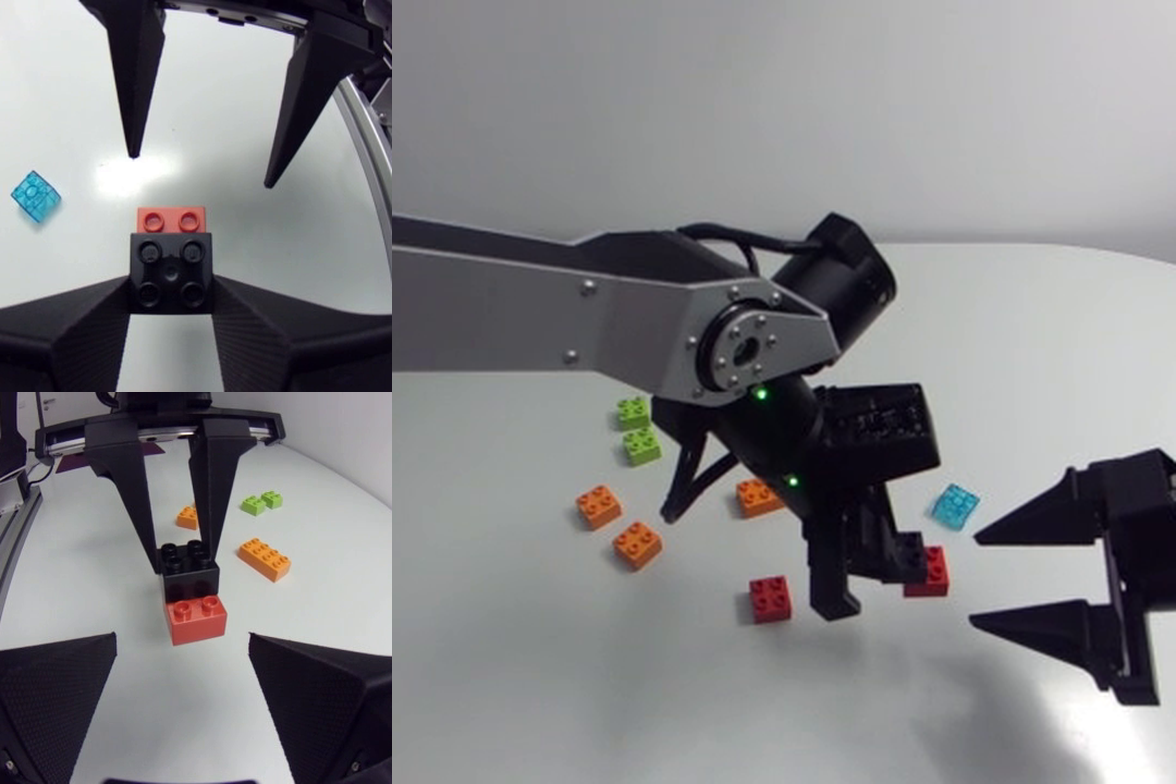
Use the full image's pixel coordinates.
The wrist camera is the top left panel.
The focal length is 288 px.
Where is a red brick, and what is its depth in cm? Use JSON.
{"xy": [171, 220], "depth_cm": 13.5}
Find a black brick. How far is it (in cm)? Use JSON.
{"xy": [172, 268], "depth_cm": 11.1}
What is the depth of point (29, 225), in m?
0.23
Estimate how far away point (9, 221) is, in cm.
23.6
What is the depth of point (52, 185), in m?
0.25
